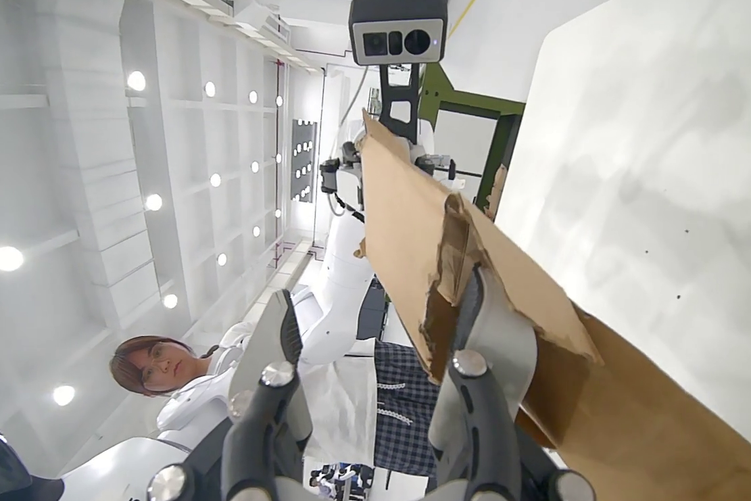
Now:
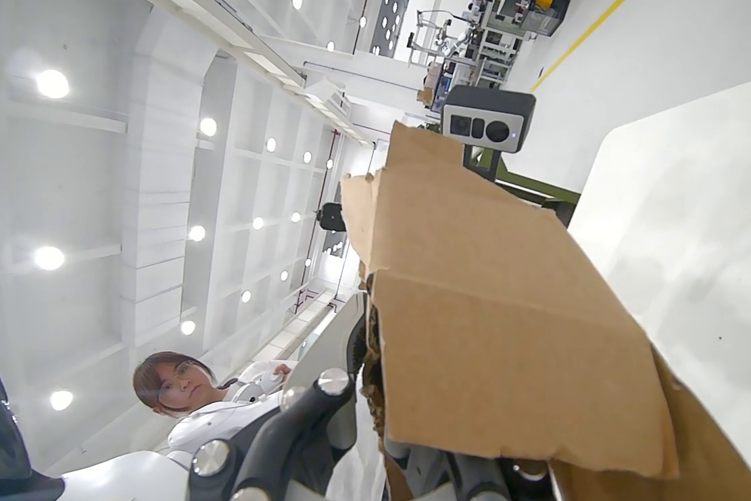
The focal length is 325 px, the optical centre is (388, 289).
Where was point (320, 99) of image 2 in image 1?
[254, 27]
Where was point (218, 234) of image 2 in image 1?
[176, 199]
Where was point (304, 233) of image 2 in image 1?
[267, 183]
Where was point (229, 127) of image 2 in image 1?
[159, 77]
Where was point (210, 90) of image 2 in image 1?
[129, 39]
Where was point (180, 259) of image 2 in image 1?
[143, 233]
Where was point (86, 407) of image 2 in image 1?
[90, 396]
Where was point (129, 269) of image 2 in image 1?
[93, 253]
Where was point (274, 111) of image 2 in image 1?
[205, 50]
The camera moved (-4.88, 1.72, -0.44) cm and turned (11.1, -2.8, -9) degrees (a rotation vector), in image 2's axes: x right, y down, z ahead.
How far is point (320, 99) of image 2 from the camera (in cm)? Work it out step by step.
In image 1: (254, 27)
Lens distortion: too large to triangulate
Depth by eye: about 502.9 cm
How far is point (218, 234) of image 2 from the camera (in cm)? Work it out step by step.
In image 1: (176, 199)
Lens distortion: small
Corrected for the turn = (176, 199) rotated by (-11.1, 2.8, 9) degrees = (217, 237)
Parallax in y = 237 - 234 = 3 px, too small to triangulate
Depth by eye: about 490.6 cm
